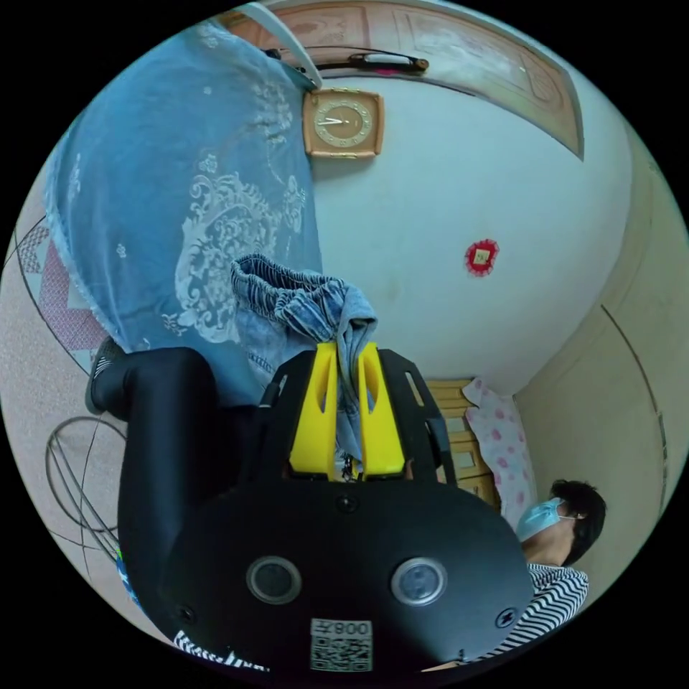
[request] Quick one: depth of point (397, 283)?
[reply] 1.59 m
[request] Point (489, 364) is how far from the camera?
[reply] 2.24 m
[request] Which lies at the greater depth: point (517, 270) or point (296, 206)?
[reply] point (517, 270)
[request] Could you check if point (461, 189) is closer to the camera than 0.5 m? True or false?
[reply] false
[request] At what distance from the camera does point (387, 497) appear?
[reply] 0.05 m
